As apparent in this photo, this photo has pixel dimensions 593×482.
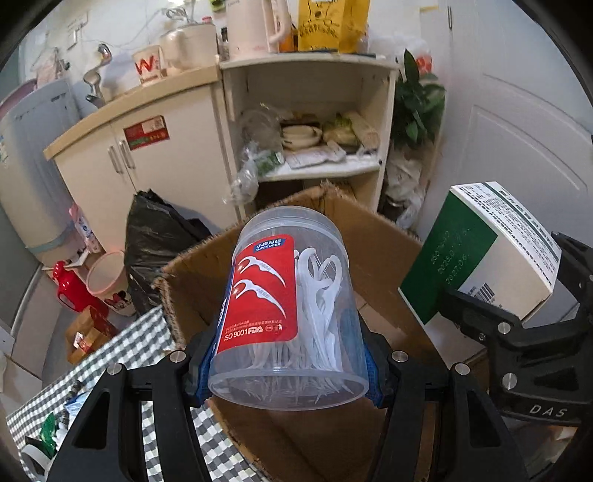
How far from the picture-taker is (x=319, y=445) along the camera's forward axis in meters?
0.191

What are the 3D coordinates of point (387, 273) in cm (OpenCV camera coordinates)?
(12.1, 2.2, 26.1)

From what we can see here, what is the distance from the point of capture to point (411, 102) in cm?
55.0

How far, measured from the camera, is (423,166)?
2.748 feet

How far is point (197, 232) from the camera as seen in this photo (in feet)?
2.096

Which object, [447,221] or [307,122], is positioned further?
[307,122]

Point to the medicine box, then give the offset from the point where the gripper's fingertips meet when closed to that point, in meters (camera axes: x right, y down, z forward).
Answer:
(478, 248), offset (0.091, -0.037, -0.050)

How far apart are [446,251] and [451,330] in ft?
0.161

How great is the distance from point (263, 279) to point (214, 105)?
0.572 meters

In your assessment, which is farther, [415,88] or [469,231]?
[415,88]

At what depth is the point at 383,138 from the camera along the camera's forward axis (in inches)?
24.68

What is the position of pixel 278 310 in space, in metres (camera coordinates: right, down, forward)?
(-0.003, 0.018, 0.074)

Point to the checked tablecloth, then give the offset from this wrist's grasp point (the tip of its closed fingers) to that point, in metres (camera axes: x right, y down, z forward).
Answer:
(122, 356), offset (-0.224, 0.104, 0.098)

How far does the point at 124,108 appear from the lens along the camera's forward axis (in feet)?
1.317

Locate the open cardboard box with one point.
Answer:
(378, 237)

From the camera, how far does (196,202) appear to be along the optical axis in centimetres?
67.8

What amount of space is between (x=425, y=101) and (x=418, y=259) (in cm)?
78.0

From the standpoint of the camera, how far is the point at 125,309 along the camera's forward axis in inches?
30.74

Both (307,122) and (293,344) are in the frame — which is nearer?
(293,344)

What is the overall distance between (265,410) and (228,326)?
0.214 m
